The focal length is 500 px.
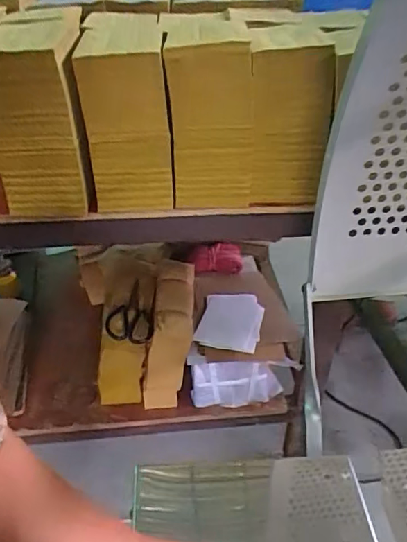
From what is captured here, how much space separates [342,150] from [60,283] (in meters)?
0.979

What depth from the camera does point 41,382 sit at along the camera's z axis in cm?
113.9

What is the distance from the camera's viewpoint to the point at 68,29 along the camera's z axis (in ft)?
2.121

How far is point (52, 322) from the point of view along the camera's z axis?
1318 millimetres

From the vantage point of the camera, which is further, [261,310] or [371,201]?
[261,310]

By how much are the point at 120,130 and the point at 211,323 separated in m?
0.469

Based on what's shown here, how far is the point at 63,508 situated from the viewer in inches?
14.60

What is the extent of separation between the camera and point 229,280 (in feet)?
3.741

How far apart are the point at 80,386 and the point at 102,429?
0.123 meters

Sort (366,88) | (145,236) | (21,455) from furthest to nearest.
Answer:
(145,236)
(366,88)
(21,455)

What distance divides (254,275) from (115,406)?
0.430 m

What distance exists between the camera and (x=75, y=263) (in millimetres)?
1402

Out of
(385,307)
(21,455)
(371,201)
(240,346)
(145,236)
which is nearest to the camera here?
(21,455)

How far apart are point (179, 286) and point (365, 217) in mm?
525

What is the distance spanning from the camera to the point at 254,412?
1.091m

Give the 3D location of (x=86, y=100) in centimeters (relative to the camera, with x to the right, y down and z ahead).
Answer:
(-15.1, -22.0, 64.4)

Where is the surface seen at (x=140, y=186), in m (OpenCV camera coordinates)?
(-0.092, -0.124, 0.728)

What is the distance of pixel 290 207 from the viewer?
0.787 meters

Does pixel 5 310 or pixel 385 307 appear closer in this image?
pixel 5 310

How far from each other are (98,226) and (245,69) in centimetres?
31.3

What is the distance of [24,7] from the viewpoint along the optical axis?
0.841 metres

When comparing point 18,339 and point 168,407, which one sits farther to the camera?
point 18,339

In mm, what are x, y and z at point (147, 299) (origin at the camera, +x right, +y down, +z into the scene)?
(-117, 59, 1038)
